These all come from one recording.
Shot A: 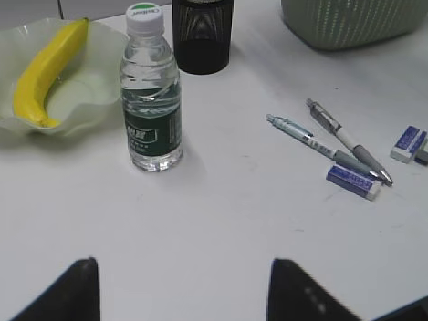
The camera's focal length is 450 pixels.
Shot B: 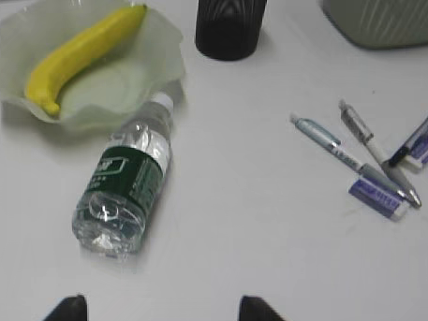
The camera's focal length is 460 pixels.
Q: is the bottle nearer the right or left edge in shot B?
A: left
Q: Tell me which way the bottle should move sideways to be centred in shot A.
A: right
